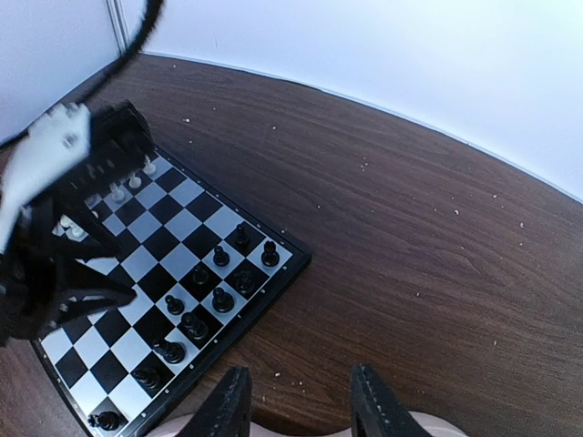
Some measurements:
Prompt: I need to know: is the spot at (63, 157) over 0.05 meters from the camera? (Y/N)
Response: Y

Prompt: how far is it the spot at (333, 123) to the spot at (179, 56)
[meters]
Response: 0.403 meters

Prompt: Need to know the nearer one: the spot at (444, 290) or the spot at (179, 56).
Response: the spot at (444, 290)

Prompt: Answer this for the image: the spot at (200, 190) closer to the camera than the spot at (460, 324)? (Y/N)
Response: N

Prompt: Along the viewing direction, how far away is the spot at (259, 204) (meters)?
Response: 0.357 meters

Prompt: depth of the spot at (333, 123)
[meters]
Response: 0.456 meters

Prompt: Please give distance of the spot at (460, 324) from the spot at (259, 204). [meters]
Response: 0.261 meters

